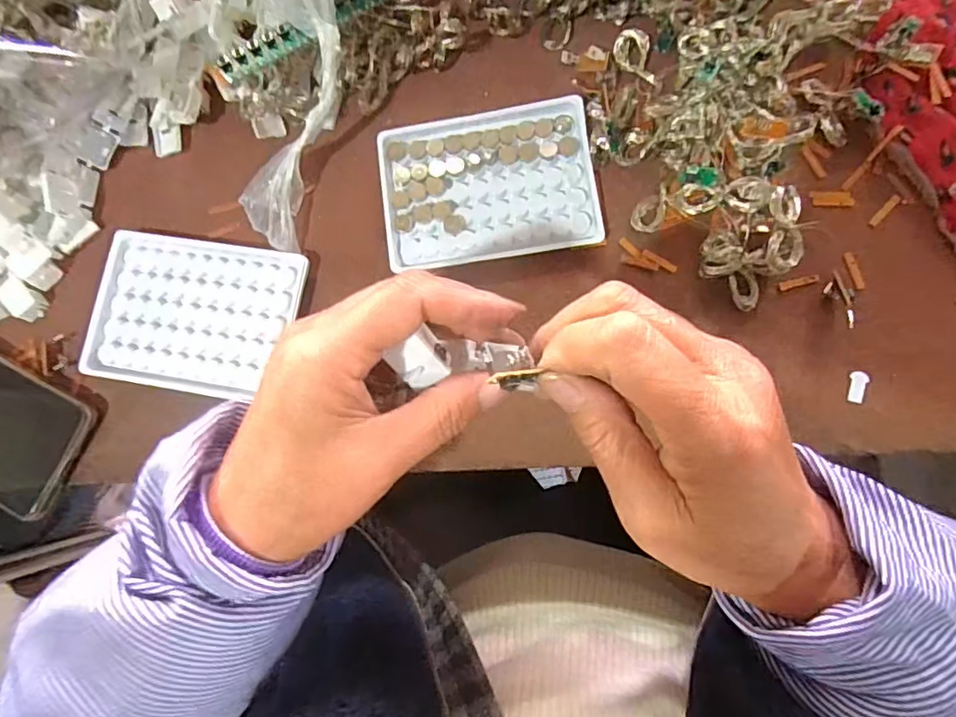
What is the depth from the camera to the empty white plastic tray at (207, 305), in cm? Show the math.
Edges: (99, 283), (297, 316)
True span across the line of sight ≈ 12.7 cm
Span in pixels = √((297 - 99)² + (316 - 283)²) = 201 px
Focal length ≈ 540 px
Depth = focal length × true span / span in pixels = 540 × 12.7 / 201 = 34.1 cm
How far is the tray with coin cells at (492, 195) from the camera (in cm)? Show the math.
Edges: (382, 204), (593, 168)
True span across the line of sight ≈ 13.2 cm
Span in pixels = √((593 - 382)² + (204 - 168)²) = 214 px
Depth = focal length × true span / span in pixels = 540 × 13.2 / 214 = 33.3 cm
